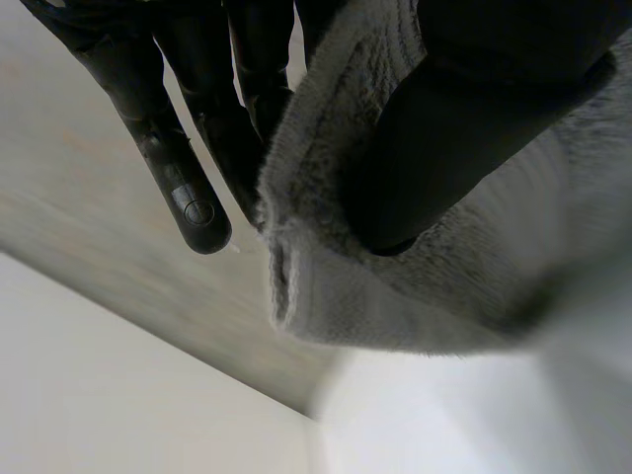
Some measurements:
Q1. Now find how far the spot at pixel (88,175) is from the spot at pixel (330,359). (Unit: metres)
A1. roughly 0.53 metres

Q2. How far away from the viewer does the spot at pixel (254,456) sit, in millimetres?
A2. roughly 552 millimetres

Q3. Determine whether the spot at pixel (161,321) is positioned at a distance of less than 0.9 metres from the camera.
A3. yep

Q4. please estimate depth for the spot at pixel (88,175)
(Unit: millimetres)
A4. roughly 636 millimetres

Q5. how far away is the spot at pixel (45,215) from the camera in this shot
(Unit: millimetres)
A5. roughly 637 millimetres

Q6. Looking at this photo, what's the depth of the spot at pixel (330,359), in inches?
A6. roughly 29 inches

